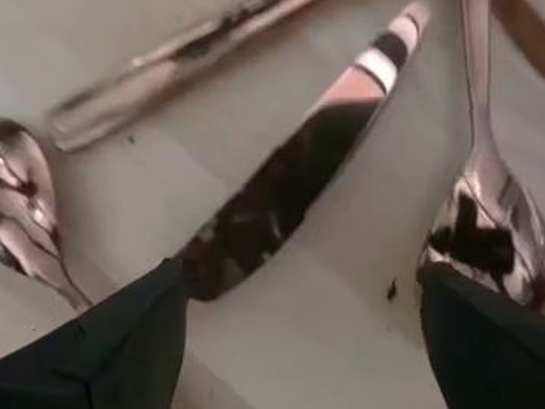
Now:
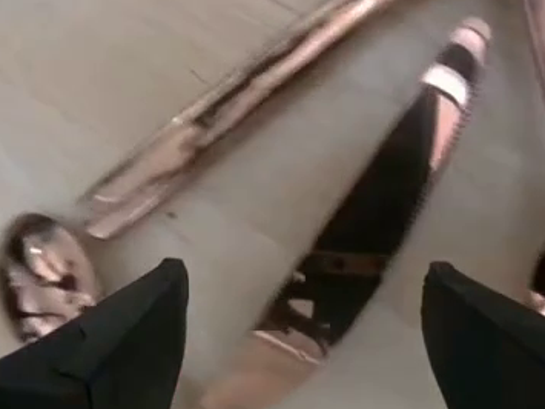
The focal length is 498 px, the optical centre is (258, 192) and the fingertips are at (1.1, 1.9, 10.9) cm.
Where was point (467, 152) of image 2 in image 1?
[394, 121]
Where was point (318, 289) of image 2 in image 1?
[246, 220]
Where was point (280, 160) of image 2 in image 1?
[233, 106]
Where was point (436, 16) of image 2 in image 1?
[391, 0]
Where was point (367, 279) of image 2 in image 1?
[290, 220]
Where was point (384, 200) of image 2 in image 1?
[314, 155]
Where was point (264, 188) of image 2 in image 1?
[216, 128]
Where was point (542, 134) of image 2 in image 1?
[459, 116]
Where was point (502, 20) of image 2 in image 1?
[446, 15]
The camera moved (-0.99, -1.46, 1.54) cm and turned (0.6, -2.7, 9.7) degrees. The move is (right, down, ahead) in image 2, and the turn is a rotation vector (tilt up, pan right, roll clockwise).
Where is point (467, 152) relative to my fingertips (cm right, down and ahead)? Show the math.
Match in image 1: (394, 121)
Lens distortion: small
Without the rotation = (394, 121) rotated by (-0.6, 2.7, -9.7) degrees = (405, 101)
Shift in x = 405 − 467 = -62 px
Pixels from centre = 405 − 258 = 147 px
Depth = (focal length × move right − pixels from centre × move ahead) ÷ shift = (498 × (-0.99) − 147 × 1.54) ÷ (-62) = (-493.02 − 226.38) ÷ (-62) = -719.4 ÷ (-62) = 11.6 cm
Right of the camera = (x − centre x) × depth ÷ focal length = (467 − 258) × 11.6 ÷ 498 = 4.9 cm
Down from the camera = (y − centre y) × depth ÷ focal length = (152 − 192) × 11.6 ÷ 498 = -0.9 cm
From the fingertips = (right, down, depth) − fingertips = (4.9, -0.9, 11.6) − (1.1, 1.9, 10.9) = (3.8, -2.8, 0.7) cm
Between the fingers? no
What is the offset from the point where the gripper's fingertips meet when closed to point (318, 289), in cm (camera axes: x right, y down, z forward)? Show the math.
Match in image 1: (246, 220)
Lens distortion: small
Without the rotation = (246, 220) rotated by (-0.6, 2.7, -9.7) degrees = (275, 225)
Shift in y = 225 − 289 = -64 px
Pixels from centre = 225 − 192 = 33 px
Depth = (focal length × move down − pixels from centre × move ahead) ÷ shift = (498 × (-1.46) − 33 × 1.54) ÷ (-64) = (-727.08 − 50.82) ÷ (-64) = -777.9 ÷ (-64) = 12.2 cm
Right of the camera = (x − centre x) × depth ÷ focal length = (318 − 258) × 12.2 ÷ 498 = 1.5 cm
Down from the camera = (y − centre y) × depth ÷ focal length = (289 − 192) × 12.2 ÷ 498 = 2.4 cm
From the fingertips = (right, down, depth) − fingertips = (1.5, 2.4, 12.2) − (1.1, 1.9, 10.9) = (0.4, 0.5, 1.3) cm
Between the fingers? maybe
